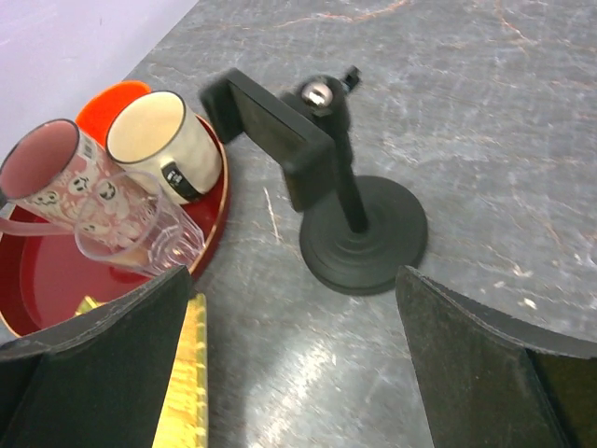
### Which is more near to the fingers, the phone stand at [364, 228] or the cream mug at [159, 137]?
The phone stand.

